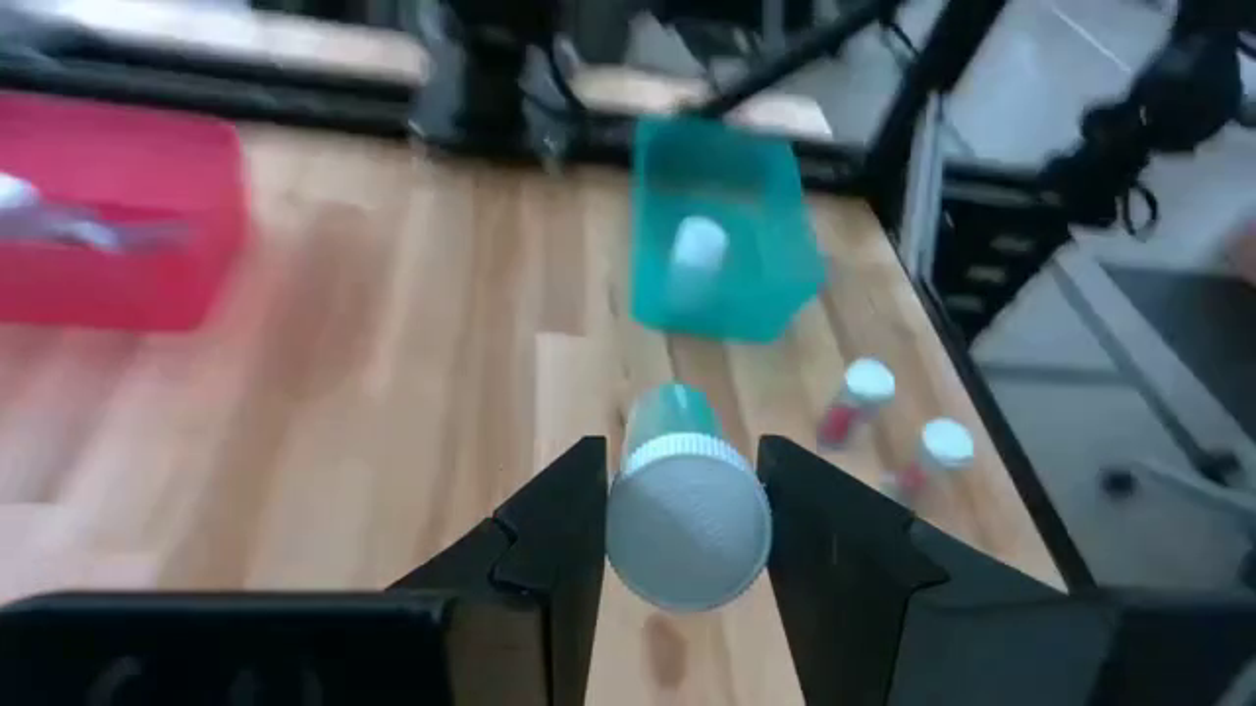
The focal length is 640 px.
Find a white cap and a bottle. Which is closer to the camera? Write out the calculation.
White cap: pixel (687, 510), depth ≈ 9.1 cm
Bottle: pixel (866, 395), depth ≈ 36.9 cm
Compare the depths: 9.1 < 36.9
Closer to the camera: white cap
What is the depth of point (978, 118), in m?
2.804
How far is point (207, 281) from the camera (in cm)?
36.1
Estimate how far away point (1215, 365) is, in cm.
205.6
